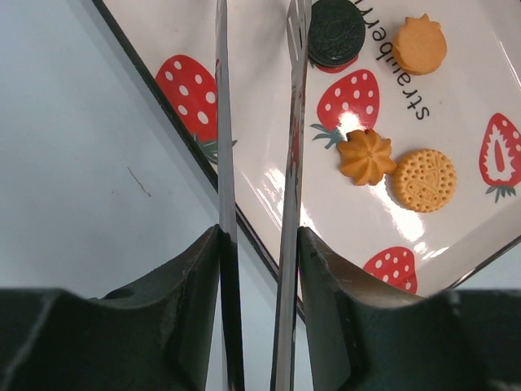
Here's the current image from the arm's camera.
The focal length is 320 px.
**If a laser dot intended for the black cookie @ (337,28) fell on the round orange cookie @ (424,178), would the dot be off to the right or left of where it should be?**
right

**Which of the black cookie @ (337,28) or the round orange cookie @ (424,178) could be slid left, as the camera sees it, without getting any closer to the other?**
the black cookie

